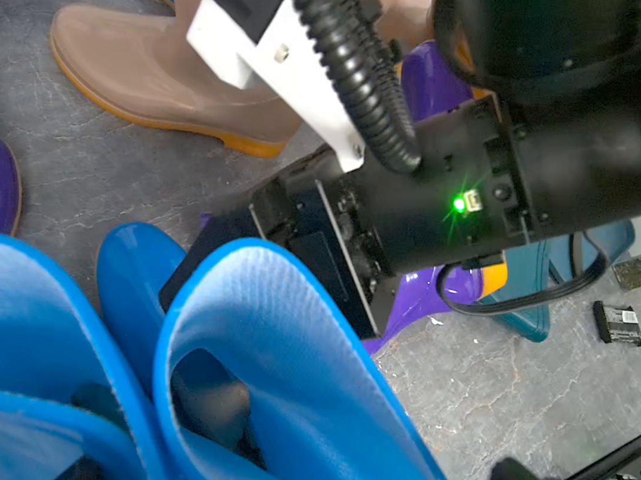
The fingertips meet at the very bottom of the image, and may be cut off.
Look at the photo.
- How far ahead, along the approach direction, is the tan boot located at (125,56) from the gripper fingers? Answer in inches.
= 12.9
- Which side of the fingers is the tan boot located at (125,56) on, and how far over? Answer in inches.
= left: 6.1
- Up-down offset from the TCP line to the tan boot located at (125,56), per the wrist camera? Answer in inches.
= up: 2.7
